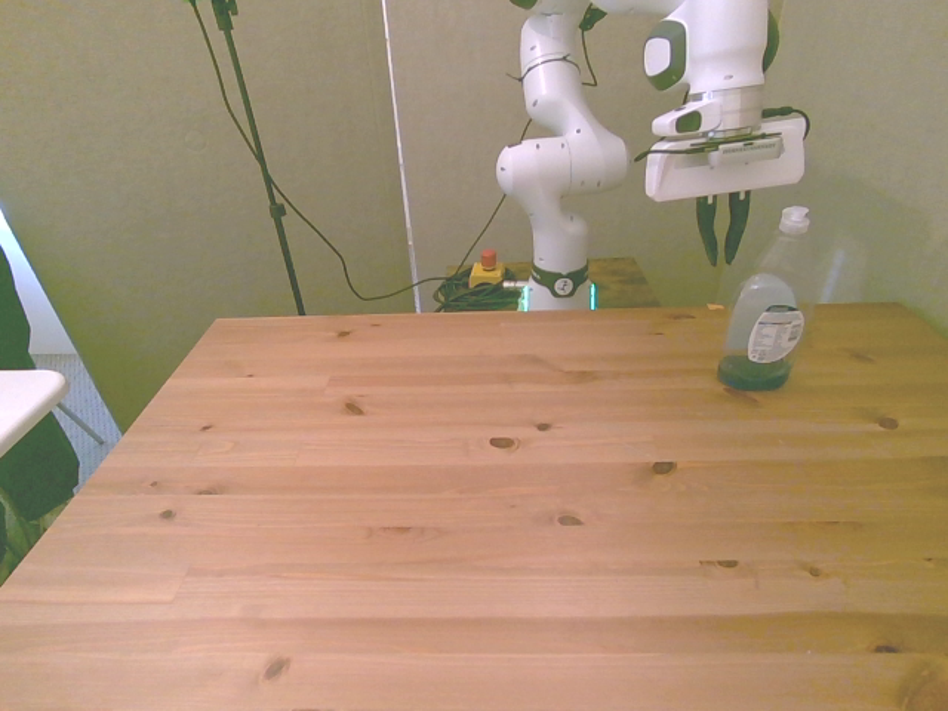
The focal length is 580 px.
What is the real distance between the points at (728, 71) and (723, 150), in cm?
9.2
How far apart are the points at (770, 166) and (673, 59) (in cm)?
18.3
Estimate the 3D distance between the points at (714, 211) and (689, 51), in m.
0.198
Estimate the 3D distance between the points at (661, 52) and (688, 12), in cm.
5.1
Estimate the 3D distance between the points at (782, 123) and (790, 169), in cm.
5.8
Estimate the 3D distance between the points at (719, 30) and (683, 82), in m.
0.085
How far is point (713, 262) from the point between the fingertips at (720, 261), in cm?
1.8
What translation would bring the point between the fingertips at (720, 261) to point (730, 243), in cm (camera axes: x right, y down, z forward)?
0.7, -2.2, -1.6
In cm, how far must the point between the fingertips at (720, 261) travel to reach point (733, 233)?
4.3
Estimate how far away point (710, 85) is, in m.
0.695
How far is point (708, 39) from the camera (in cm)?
67.8
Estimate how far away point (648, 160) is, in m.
0.763
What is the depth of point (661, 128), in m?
0.725
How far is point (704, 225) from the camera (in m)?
0.780
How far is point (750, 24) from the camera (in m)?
0.656
